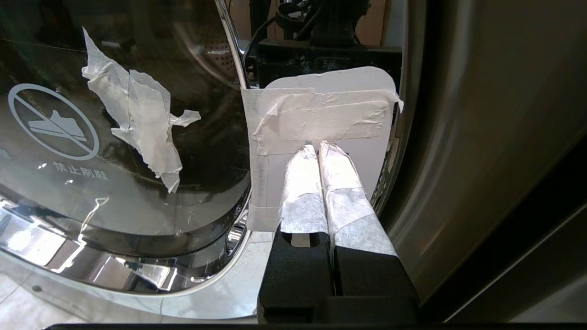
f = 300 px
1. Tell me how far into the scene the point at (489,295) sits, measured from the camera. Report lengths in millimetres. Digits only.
162
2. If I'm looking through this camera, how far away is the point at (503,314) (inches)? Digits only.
6.2
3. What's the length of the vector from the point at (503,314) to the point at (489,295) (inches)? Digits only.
0.4
